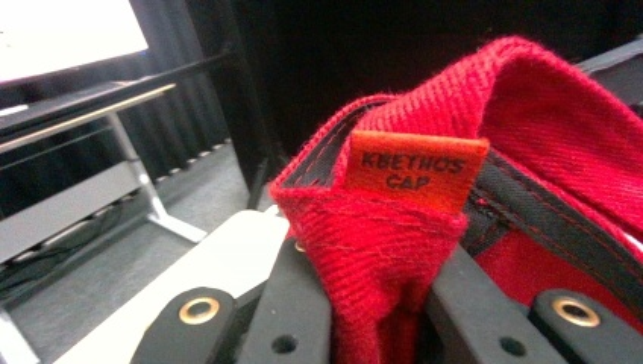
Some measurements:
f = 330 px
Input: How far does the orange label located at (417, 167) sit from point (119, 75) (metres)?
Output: roughly 2.046 m
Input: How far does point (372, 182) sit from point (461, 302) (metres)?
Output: roughly 0.028 m
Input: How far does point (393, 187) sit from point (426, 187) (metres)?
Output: roughly 0.006 m
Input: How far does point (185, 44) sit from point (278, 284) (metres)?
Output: roughly 2.484 m
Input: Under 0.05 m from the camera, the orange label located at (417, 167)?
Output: No
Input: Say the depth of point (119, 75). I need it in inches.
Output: It's about 67.2 in away.
